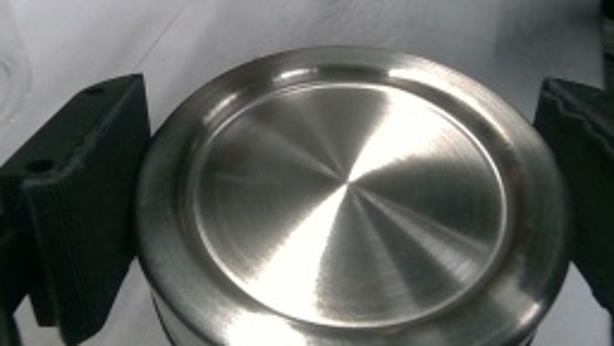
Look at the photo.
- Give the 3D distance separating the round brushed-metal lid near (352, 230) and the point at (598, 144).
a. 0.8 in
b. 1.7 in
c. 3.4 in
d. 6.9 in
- b.
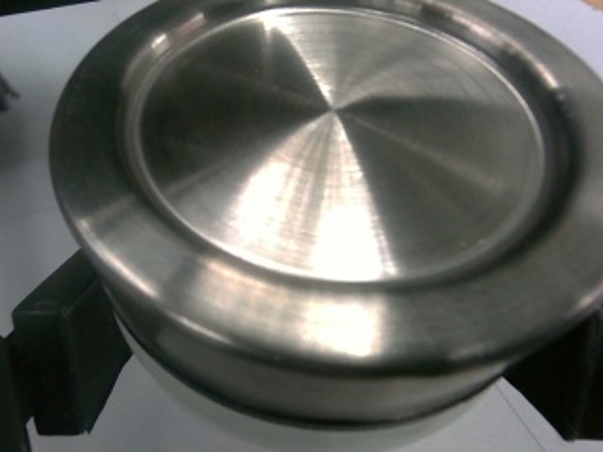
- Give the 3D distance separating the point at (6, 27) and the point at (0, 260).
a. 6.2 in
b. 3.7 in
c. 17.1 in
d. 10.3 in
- d.
